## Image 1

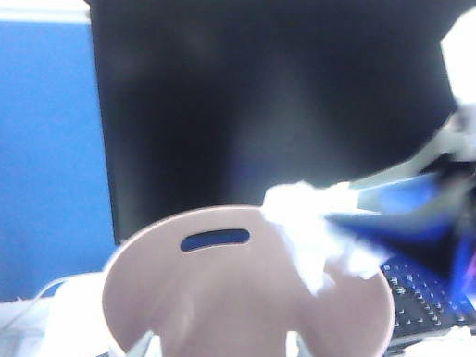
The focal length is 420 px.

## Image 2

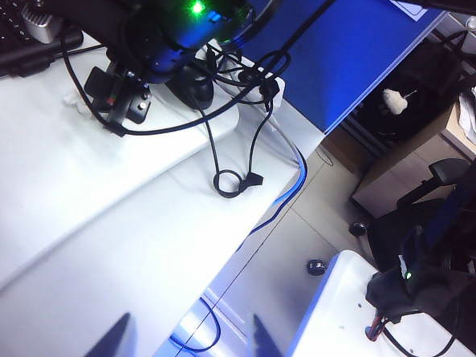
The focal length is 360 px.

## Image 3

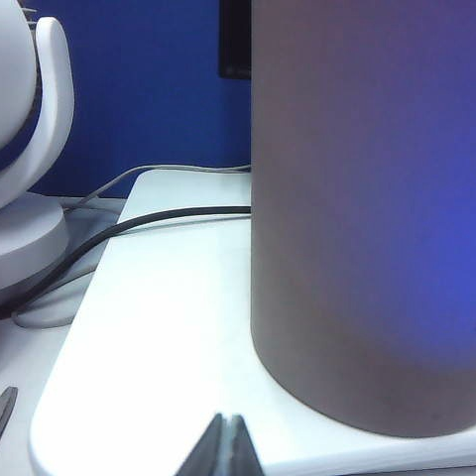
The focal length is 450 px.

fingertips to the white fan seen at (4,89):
left: 19cm, then up: 1cm, then forward: 28cm
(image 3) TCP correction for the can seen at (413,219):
right: 6cm, then up: 0cm
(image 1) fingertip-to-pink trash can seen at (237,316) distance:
33cm
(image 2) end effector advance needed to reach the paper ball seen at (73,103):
34cm
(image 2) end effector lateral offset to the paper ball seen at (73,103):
left: 17cm
